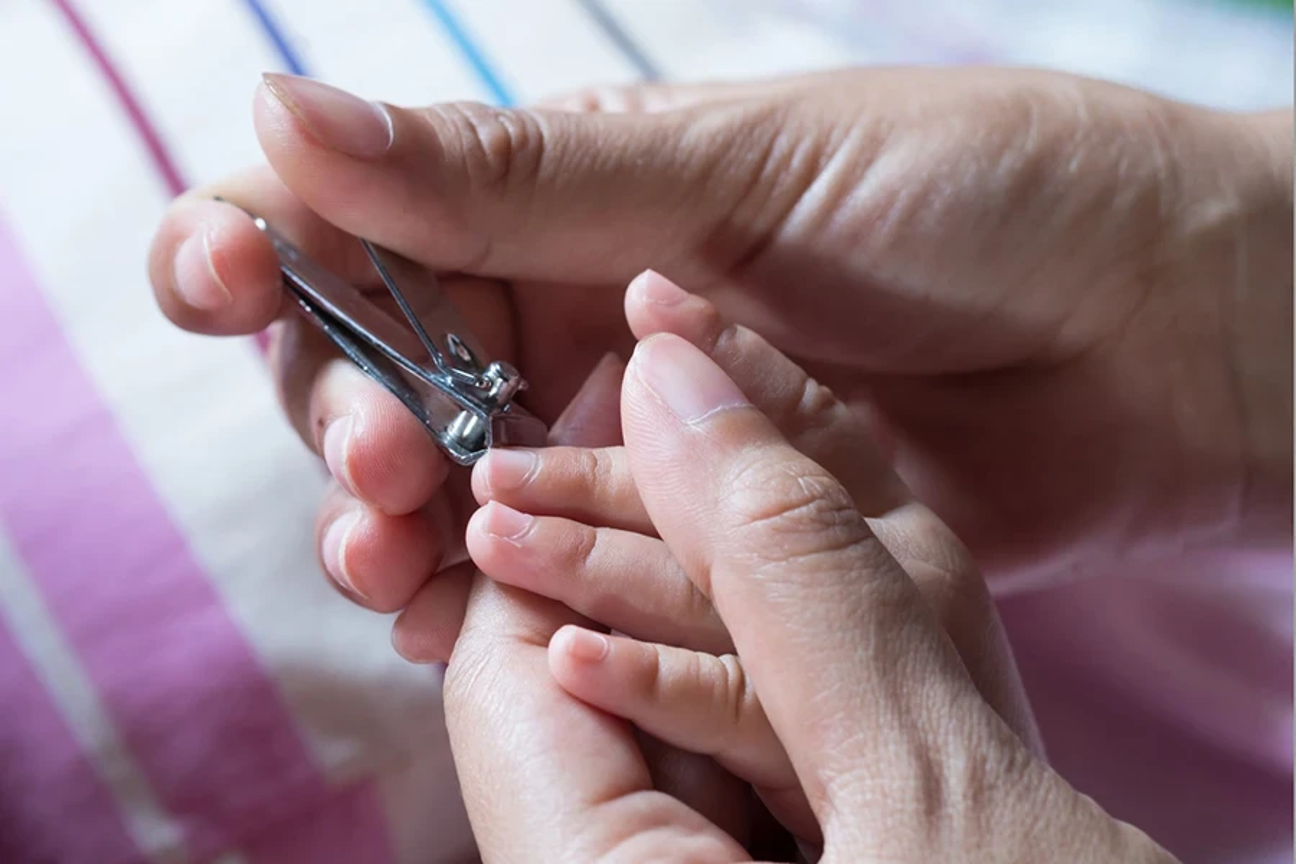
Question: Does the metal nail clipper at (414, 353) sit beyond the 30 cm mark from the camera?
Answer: No

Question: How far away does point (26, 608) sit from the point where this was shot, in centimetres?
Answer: 27.1 cm

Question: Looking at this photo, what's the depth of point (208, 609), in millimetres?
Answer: 275 mm

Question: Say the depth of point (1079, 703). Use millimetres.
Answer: 315 mm

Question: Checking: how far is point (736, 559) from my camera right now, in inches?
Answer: 8.0 in

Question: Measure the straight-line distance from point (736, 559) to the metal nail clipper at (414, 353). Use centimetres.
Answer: 6.2 cm

